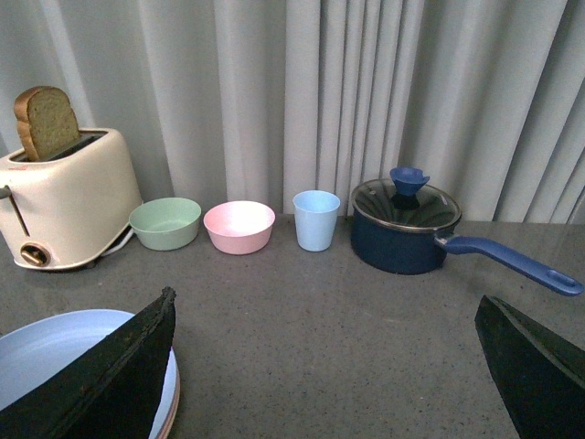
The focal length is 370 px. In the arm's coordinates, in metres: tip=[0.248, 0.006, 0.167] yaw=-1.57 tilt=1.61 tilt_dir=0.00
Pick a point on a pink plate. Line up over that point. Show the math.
Pink plate: at (174, 395)
Spot straight below the gripper: below the image
Error right in the image: about -0.120 m
Error up in the image: about 0.139 m
Image right, in the arm's axes = (cos(yaw), sin(yaw)) = (cos(-1.57), sin(-1.57)) = (0.001, -1.000)
Image up, in the arm's axes = (-sin(yaw), cos(yaw)) = (1.000, 0.001)
Move = error right * image right + error up * image up = -0.120 * (0.001, -1.000) + 0.139 * (1.000, 0.001) = (0.139, 0.120) m
New position = tip + move = (0.248, 0.006) + (0.139, 0.120) = (0.387, 0.126) m
Distance to move = sqrt(0.139^2 + 0.120^2) = 0.184 m
Lined up before moving (within 0.02 m)? 0.184 >= 0.02, so no
